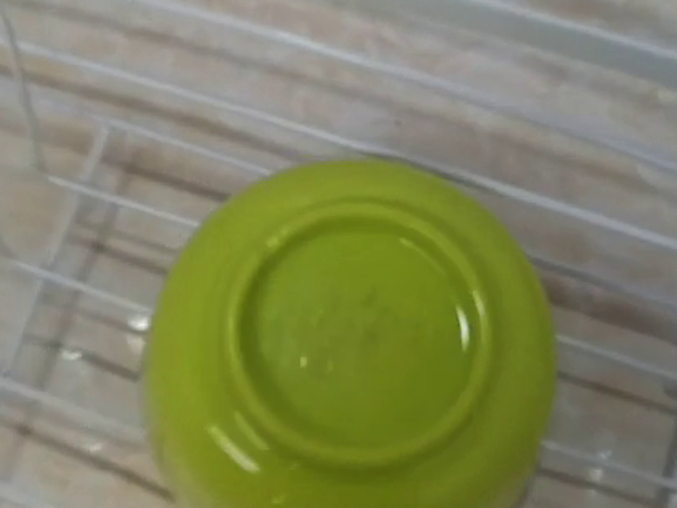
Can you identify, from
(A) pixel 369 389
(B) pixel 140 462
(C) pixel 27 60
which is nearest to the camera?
(A) pixel 369 389

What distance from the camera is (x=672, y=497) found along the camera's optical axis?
0.807 feet

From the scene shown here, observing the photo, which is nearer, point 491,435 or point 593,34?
point 491,435

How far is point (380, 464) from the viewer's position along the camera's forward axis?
6.81 inches

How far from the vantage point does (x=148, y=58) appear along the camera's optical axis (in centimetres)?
28.4

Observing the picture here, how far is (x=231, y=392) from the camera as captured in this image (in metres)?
0.176

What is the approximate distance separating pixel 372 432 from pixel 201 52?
0.163 metres

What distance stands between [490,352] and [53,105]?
17.7cm

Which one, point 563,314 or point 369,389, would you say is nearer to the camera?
point 369,389

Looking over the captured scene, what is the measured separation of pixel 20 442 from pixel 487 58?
0.198 metres

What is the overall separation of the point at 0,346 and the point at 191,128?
9.4cm

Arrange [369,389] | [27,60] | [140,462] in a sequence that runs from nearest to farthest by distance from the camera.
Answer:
1. [369,389]
2. [140,462]
3. [27,60]

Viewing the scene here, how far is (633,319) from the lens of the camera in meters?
0.262

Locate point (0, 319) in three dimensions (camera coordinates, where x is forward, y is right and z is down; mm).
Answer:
(254, -106, 21)

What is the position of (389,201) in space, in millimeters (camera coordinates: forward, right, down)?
(193, 12, -12)

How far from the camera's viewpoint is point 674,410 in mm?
254

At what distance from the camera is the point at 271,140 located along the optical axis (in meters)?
0.276

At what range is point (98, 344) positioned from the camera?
0.828ft

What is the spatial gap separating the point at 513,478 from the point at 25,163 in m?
0.185

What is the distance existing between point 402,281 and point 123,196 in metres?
0.119

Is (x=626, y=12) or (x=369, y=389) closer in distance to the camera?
(x=369, y=389)

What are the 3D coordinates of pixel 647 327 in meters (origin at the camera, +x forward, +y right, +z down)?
(0.261, 0.099, 0.023)

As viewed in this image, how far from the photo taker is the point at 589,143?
0.919ft
